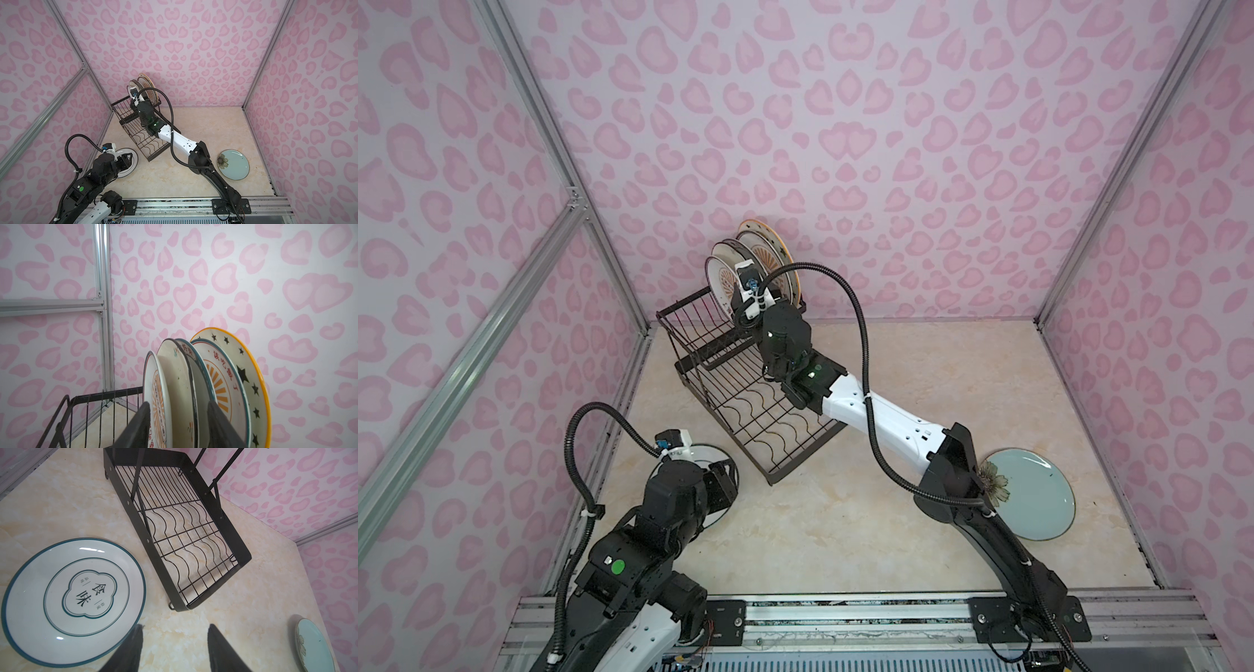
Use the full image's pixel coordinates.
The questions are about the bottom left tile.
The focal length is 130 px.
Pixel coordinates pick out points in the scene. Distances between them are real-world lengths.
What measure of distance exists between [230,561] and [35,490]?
0.521 m

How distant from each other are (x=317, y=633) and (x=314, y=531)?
1.725 feet

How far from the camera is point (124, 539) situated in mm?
305

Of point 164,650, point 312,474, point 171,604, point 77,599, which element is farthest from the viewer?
point 312,474

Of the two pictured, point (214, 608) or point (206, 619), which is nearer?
point (206, 619)

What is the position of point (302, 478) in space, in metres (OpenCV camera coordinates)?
(0.520, -0.306, 0.506)

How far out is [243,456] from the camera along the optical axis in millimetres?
475

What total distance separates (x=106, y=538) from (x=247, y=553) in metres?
0.397

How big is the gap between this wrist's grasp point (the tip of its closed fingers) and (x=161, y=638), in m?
0.197

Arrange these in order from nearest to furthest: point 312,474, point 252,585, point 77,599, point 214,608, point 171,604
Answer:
point 77,599
point 171,604
point 214,608
point 252,585
point 312,474

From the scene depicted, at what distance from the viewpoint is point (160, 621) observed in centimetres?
27.1

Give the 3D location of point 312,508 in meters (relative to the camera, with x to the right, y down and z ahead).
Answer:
(0.658, -0.228, 0.596)

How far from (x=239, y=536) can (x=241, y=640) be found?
27.9 cm

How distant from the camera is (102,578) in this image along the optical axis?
0.251 meters

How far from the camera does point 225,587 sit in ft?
1.258

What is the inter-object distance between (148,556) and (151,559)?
0.049ft

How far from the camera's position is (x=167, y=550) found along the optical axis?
34.4cm

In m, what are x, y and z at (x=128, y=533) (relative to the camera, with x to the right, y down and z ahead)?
(-0.116, -0.062, 0.314)

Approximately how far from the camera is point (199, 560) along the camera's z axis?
14.89 inches

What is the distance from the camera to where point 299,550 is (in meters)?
0.759

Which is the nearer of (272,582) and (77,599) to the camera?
(77,599)

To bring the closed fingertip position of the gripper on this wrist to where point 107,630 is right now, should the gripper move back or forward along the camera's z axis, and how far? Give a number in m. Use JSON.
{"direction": "forward", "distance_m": 0.130}

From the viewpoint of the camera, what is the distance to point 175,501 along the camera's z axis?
421mm

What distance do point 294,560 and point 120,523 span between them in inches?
33.08

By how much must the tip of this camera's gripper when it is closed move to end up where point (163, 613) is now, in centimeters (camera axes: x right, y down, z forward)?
(-2.4, 6.2, 18.6)

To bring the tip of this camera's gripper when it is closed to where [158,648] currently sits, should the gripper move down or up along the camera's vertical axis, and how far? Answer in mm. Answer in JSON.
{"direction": "down", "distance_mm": 115}
